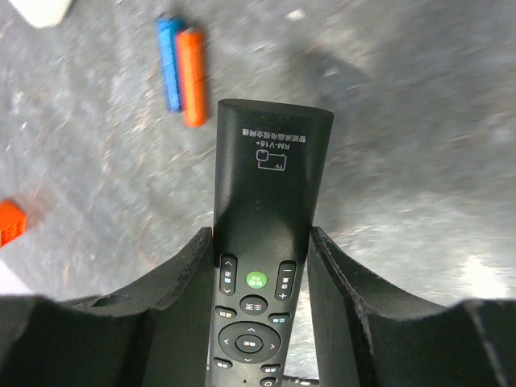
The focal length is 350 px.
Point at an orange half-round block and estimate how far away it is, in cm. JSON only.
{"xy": [1, 221], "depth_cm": 38.9}
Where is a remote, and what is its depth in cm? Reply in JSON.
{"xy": [272, 135], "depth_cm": 11.3}
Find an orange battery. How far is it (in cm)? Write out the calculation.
Position in the image: (191, 38)
Edge pixels: (189, 28), (194, 126)
Size in the image = √((194 - 189)² + (126 - 28)²) = 98 px
Actual size ≈ 4.4 cm
Depth = focal length · actual size / size in the image = 350 · 4.4 / 98 = 15.7 cm
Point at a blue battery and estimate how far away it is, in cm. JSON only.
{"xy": [169, 24], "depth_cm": 14.6}
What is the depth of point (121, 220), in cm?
28.6
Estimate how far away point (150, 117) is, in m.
0.197
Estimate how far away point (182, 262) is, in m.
0.105
